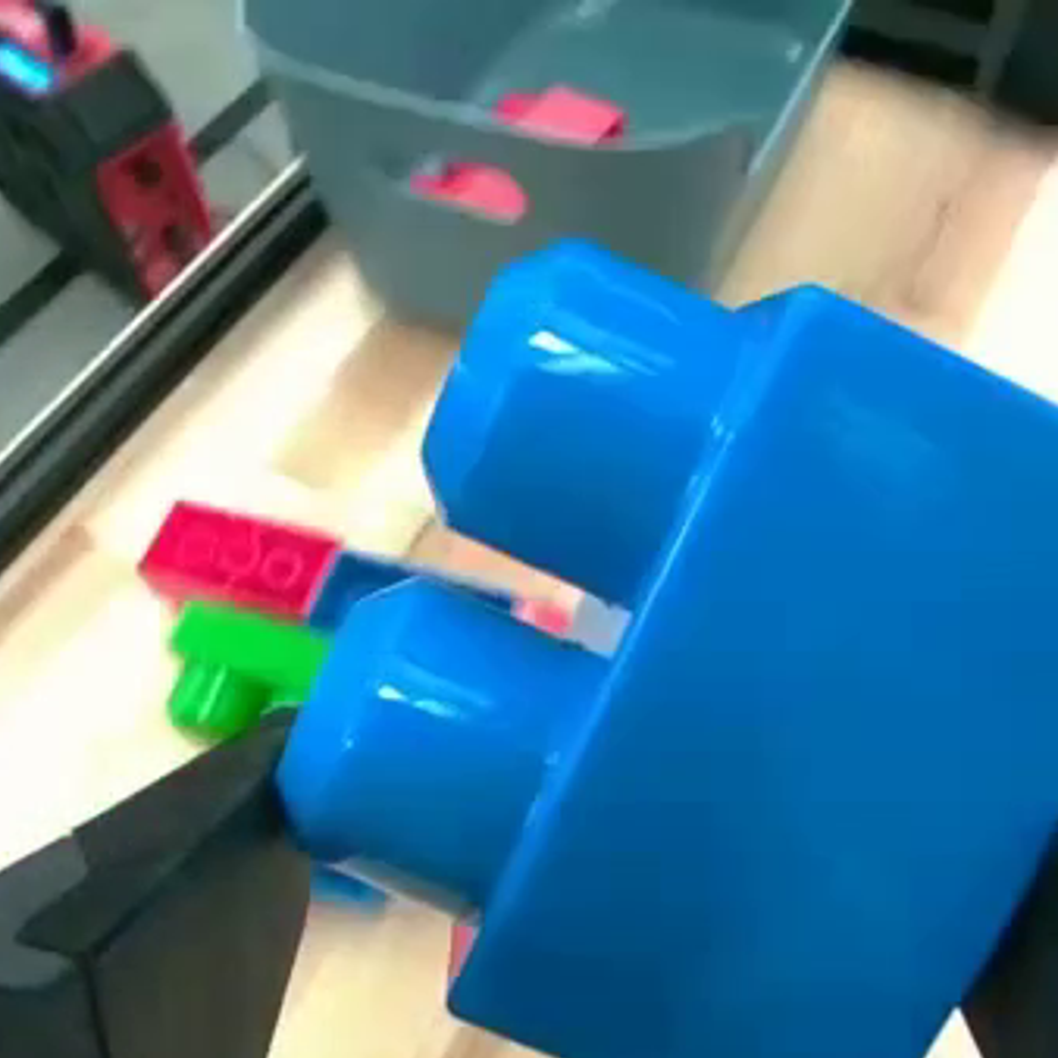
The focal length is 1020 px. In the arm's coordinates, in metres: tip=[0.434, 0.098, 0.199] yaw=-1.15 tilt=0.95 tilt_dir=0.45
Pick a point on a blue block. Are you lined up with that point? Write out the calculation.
Blue block: pixel (737, 812)
Where the gripper would land if lowered vertically: (613, 749)
Error right in the image ≈ 0.007 m
Error up in the image ≈ -0.018 m
Image right, in the arm's axes = (cos(yaw), sin(yaw)) = (cos(-1.15), sin(-1.15)) = (0.408, -0.913)
Image up, in the arm's axes = (-sin(yaw), cos(yaw)) = (0.913, 0.408)
Move = error right × image right + error up × image up = 0.007 × (0.408, -0.913) + (-0.018) × (0.913, 0.408) = (-0.014, -0.014) m
Goal = tip + move = (0.434, 0.098) + (-0.014, -0.014) = (0.420, 0.084) m
Distance to move = √((-0.014)² + (-0.014)²) = 0.01980 m
Lined up (within 0.02 m)? 0.01980 < 0.02, so yes
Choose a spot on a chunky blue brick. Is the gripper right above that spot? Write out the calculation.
Chunky blue brick: pixel (355, 568)
Where the gripper would land if lowered vertically: (613, 749)
Error right in the image ≈ -0.073 m
Error up in the image ≈ 0.146 m
Image right, in the arm's axes = (cos(yaw), sin(yaw)) = (cos(-1.15), sin(-1.15)) = (0.408, -0.913)
Image up, in the arm's axes = (-sin(yaw), cos(yaw)) = (0.913, 0.408)
Move = error right × image right + error up × image up = -0.073 × (0.408, -0.913) + 0.146 × (0.913, 0.408) = (0.104, 0.126) m
Goal = tip + move = (0.434, 0.098) + (0.104, 0.126) = (0.538, 0.224) m
Distance to move = √(0.104² + 0.126²) = 0.163 m
Lined up (within 0.02 m)? 0.163 ≥ 0.02, so no
